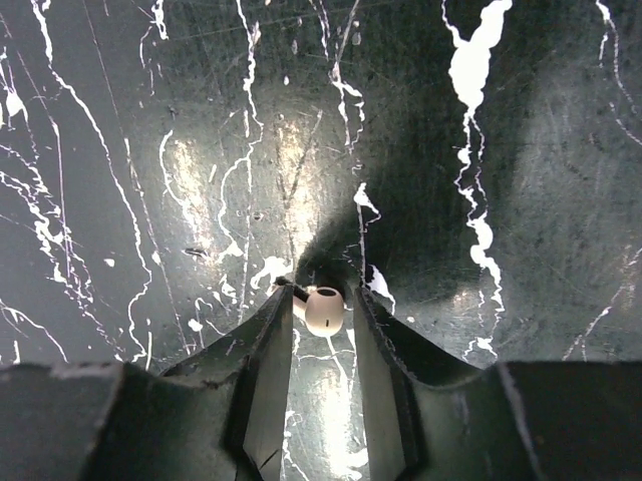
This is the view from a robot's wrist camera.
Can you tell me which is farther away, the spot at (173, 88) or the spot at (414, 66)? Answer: The spot at (173, 88).
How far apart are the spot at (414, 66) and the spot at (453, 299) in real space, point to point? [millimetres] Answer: Around 80 mm.
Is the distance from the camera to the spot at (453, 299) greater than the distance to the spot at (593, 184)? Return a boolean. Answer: True
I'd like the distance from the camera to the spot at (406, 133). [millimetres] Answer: Around 123 mm.
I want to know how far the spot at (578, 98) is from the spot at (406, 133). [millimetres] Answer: Around 47 mm.
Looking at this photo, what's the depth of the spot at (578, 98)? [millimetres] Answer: Around 107 mm.
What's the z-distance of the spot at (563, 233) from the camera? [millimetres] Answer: Around 123 mm.
